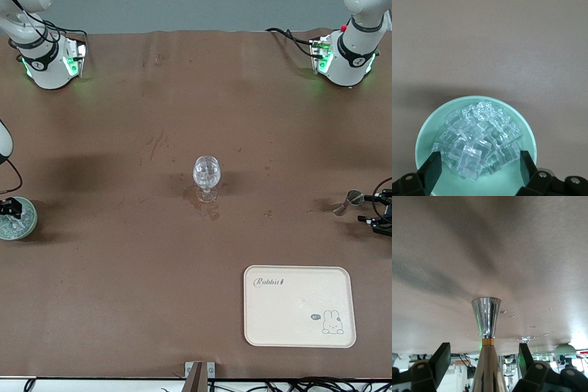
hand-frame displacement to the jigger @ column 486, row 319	1mm to the right, 31mm up and 34mm forward
